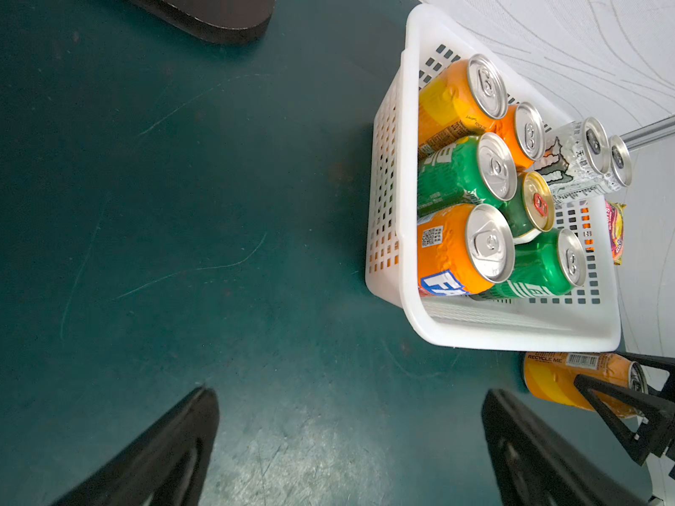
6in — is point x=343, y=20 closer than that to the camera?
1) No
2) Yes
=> 1
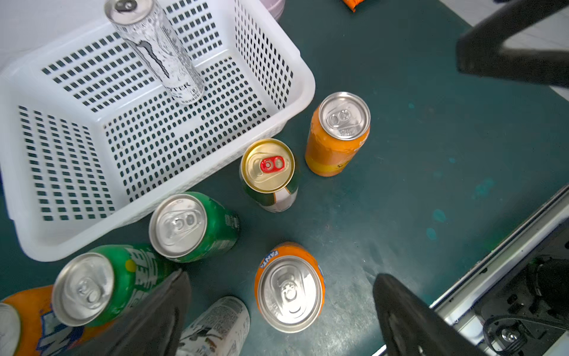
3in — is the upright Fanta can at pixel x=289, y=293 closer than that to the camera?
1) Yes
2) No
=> 2
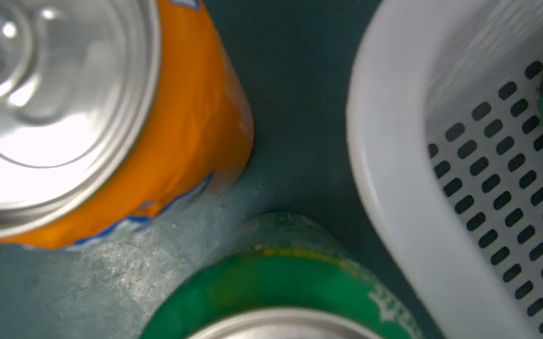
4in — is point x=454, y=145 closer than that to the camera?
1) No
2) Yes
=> 1
